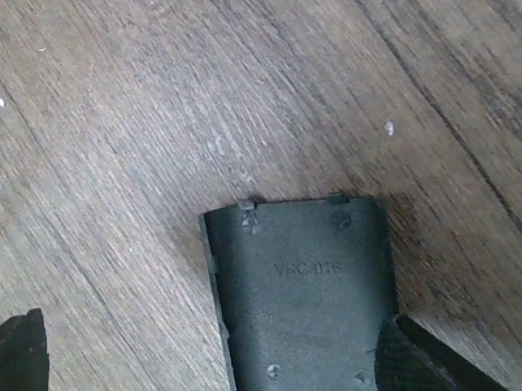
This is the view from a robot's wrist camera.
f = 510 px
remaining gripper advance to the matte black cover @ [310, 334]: 0.6 inches.
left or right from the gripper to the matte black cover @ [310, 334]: Right.
